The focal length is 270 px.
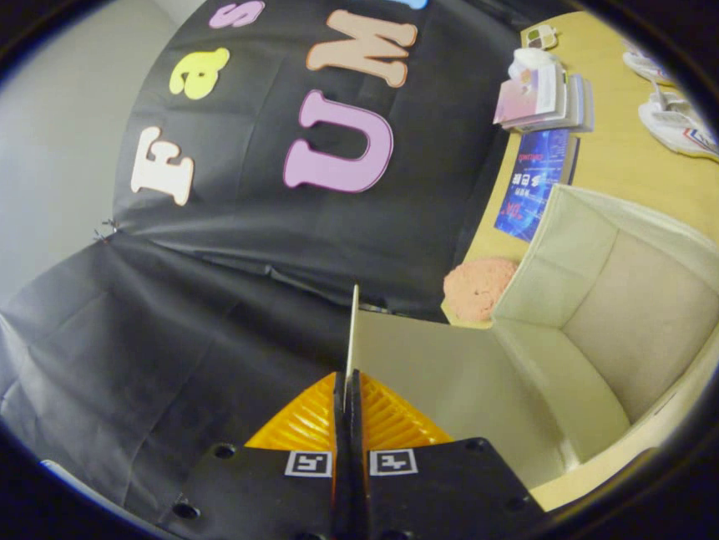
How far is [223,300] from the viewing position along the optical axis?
0.728 meters

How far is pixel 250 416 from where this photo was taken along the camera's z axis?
498mm

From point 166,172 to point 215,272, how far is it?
448 millimetres

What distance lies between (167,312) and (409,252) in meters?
0.758

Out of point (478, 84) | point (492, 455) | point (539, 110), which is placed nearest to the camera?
point (492, 455)

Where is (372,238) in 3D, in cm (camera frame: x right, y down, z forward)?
(4.1, -11.0, 83.3)

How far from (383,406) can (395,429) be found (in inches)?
0.71

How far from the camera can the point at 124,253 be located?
2.376ft

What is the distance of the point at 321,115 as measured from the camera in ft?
2.178

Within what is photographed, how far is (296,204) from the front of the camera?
2.571ft

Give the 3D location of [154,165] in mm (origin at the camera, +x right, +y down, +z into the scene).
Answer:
(-715, -426, 695)

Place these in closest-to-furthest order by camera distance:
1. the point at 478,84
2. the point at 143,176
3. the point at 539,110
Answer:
the point at 539,110, the point at 478,84, the point at 143,176

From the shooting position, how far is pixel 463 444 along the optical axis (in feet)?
0.216

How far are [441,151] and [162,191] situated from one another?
3.068 ft

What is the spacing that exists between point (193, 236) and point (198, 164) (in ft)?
0.944

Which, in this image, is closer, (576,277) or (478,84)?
(576,277)

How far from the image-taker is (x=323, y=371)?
65.1 cm

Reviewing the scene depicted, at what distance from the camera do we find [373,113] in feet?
2.174

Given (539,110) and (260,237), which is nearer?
(539,110)

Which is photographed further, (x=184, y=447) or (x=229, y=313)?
(x=229, y=313)

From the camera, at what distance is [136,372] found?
451 mm

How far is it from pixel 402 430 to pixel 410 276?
2.664 ft

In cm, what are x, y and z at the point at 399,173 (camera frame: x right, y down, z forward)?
(11.8, -32.1, 74.6)
